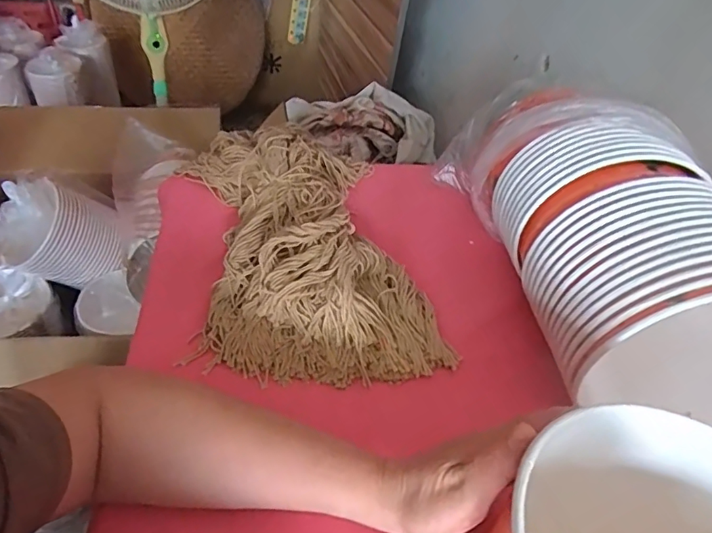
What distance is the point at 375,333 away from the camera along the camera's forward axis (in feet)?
1.41

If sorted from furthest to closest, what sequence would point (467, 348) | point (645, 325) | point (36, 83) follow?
point (36, 83) → point (467, 348) → point (645, 325)

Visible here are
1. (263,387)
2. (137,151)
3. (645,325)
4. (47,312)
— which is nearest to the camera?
(645,325)

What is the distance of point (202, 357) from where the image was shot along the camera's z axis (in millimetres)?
416

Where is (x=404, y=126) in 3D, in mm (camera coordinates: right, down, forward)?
(102, -308, 1115)

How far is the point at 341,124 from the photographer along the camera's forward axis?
113.9 cm

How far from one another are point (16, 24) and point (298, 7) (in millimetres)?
1058

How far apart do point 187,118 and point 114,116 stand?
7.96 inches

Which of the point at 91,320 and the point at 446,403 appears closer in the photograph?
the point at 446,403

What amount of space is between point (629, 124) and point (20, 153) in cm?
115.9

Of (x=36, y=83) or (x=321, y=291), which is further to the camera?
(x=36, y=83)

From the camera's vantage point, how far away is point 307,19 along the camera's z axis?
213.0 centimetres

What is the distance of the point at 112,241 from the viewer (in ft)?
2.85

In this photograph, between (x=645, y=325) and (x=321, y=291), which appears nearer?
(x=645, y=325)

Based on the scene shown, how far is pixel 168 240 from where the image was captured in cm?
51.0

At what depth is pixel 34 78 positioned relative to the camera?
4.790 ft

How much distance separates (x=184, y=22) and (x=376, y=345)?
6.793ft

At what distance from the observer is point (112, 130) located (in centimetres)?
106.0

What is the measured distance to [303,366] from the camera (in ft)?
1.37

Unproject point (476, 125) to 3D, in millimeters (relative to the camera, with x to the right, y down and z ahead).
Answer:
(143, -171, 626)

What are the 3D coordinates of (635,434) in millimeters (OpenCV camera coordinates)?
(146, 89, 285)

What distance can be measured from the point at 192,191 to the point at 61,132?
704 mm

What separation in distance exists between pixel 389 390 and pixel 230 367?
13.4cm
